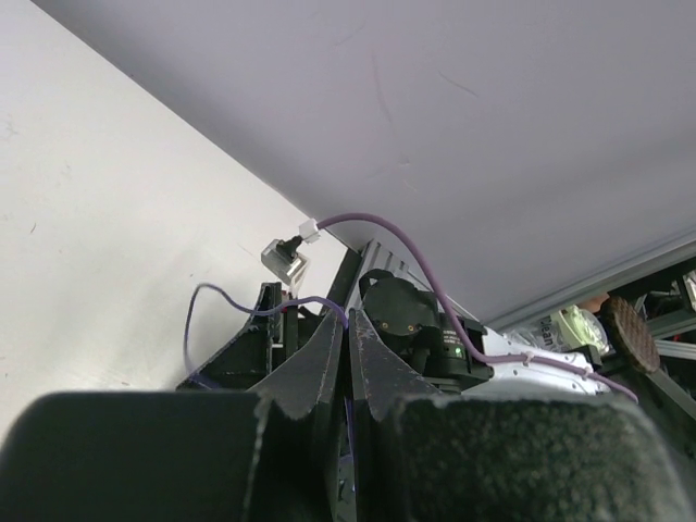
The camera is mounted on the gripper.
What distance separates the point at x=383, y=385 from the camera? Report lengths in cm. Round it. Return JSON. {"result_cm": 8}
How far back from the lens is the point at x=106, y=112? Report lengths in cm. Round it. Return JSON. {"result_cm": 60}
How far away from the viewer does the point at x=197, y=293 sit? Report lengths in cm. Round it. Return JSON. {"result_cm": 55}
